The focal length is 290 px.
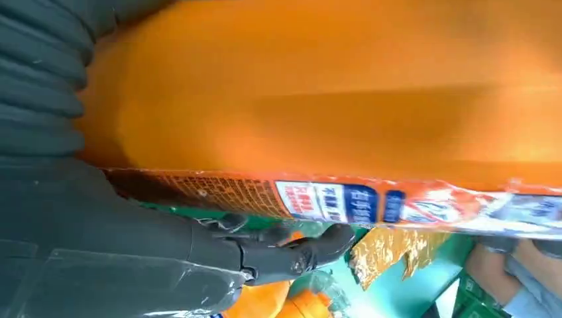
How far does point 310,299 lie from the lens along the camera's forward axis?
34.6 cm

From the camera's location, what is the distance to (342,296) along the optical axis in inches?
16.95

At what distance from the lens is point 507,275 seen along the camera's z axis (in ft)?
2.136

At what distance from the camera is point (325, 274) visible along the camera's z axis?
0.380 meters

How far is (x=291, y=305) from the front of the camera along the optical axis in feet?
1.111

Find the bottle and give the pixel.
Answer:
[332,99]

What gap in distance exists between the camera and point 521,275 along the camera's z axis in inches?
24.75

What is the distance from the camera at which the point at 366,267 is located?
0.422 meters
